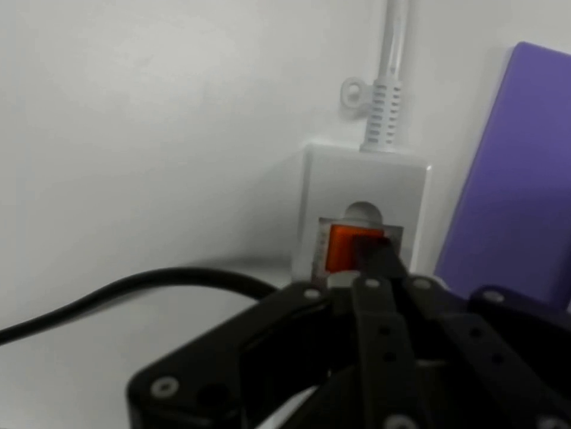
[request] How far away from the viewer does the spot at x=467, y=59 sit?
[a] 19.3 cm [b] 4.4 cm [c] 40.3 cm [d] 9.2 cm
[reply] [a]
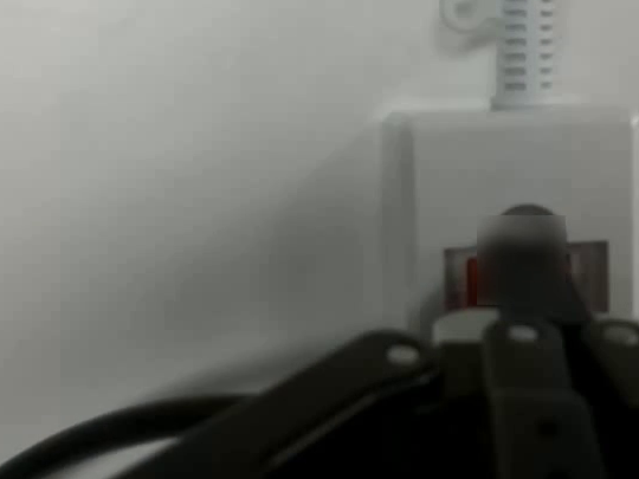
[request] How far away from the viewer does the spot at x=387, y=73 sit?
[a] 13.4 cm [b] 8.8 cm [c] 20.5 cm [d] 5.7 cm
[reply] [c]
